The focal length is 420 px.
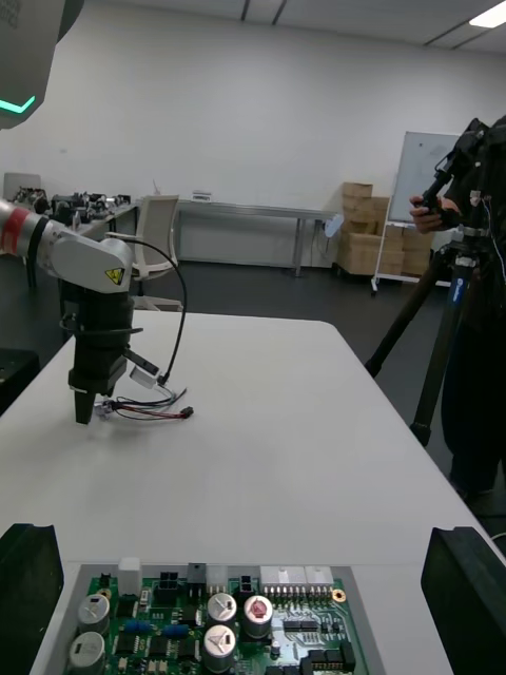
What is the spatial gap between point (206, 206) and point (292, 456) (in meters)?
4.25

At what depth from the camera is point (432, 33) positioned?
13.890 feet

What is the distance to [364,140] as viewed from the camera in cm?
461.0

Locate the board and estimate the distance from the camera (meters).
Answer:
[211,622], 0.244 meters

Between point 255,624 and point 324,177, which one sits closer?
point 255,624

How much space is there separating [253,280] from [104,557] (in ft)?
14.44

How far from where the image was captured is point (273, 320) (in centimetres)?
127.4

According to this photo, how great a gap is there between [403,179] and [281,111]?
4.904 feet

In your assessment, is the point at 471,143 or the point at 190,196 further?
the point at 190,196

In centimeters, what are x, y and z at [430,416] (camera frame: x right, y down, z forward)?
(45.4, 19.2, 102.2)

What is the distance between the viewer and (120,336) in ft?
2.06

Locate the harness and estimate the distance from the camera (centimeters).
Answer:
(148, 410), 74.3 centimeters

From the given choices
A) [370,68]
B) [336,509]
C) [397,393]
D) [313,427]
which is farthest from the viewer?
[370,68]

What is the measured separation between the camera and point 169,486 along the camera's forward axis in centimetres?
56.7

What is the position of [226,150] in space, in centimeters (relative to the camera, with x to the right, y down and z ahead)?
(-23.0, -205.7, 450.5)

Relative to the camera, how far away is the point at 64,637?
0.24 metres

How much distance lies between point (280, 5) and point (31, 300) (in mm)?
3599

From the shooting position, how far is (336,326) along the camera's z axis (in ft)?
11.72

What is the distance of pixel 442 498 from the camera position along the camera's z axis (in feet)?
1.94
